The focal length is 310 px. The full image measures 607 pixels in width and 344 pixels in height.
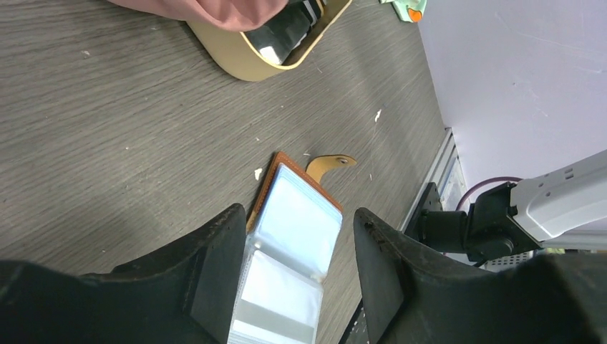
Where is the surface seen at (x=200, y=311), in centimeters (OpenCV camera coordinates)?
(-2.7, 3.6, 8.1)

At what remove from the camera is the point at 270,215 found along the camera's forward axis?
234 mm

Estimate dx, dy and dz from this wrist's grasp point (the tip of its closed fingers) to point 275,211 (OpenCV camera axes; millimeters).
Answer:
(-19, 11, 88)

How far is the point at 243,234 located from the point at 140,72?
119 millimetres

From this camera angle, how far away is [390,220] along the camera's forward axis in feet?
1.363

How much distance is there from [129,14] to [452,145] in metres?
0.666

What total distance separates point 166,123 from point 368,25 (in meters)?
0.334

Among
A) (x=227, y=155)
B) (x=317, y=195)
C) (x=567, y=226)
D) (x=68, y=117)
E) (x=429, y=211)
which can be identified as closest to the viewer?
(x=68, y=117)

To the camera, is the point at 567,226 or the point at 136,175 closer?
the point at 136,175

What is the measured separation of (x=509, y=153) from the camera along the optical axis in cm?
64.6

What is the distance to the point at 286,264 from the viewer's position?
0.243 meters

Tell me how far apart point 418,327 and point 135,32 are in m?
0.205

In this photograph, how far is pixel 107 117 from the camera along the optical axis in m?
0.165

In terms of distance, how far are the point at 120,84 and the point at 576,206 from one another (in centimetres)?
43.4

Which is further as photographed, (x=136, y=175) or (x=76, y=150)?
(x=136, y=175)

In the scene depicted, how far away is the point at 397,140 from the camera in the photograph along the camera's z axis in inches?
18.11

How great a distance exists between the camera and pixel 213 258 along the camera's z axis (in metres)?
0.093

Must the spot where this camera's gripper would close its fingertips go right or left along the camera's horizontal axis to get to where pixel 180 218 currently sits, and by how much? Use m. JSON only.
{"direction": "left", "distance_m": 0.074}

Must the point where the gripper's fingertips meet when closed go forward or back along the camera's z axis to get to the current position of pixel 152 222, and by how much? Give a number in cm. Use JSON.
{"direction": "forward", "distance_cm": 2.9}

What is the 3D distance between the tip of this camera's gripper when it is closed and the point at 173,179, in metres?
0.089

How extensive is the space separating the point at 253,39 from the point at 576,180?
14.44 inches

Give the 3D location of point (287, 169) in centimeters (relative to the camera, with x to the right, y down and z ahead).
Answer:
(-1.3, -0.4, 25.3)

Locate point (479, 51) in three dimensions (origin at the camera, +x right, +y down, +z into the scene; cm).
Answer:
(33.1, -22.9, 57.3)

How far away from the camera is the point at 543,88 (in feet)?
1.817

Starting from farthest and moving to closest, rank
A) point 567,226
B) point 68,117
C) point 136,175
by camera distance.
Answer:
point 567,226 > point 136,175 > point 68,117

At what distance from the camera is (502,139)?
0.637 metres
